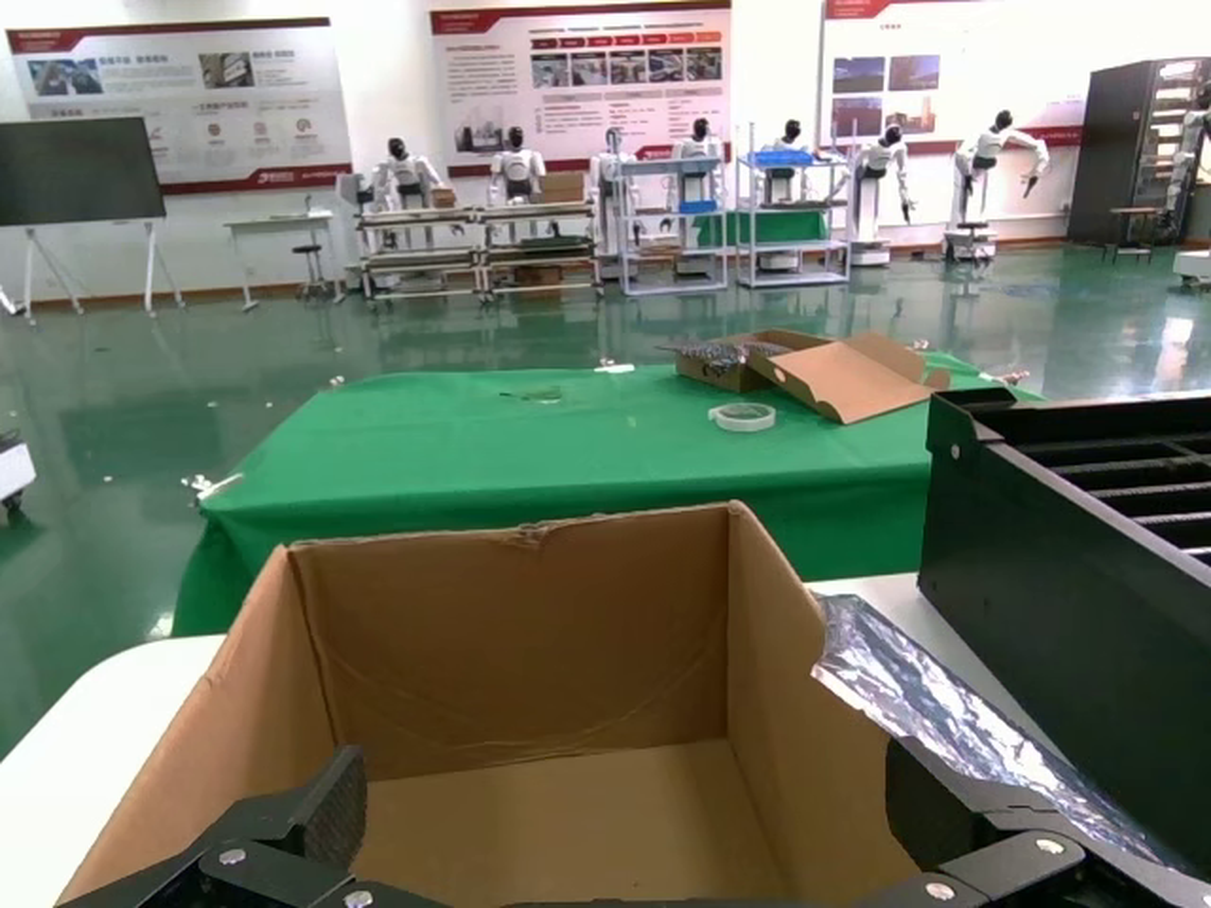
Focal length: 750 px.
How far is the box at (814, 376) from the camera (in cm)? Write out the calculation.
Actual size: about 43.7 cm
Opposite edges: (679, 371), (948, 382)
Size in the image = sqrt((948 - 679)^2 + (382 - 371)^2) = 269 px
Depth = focal length * actual size / size in the image = 750 * 43.7 / 269 = 121.8 cm
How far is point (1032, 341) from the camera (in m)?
4.312
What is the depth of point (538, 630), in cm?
41.0
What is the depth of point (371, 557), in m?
0.385
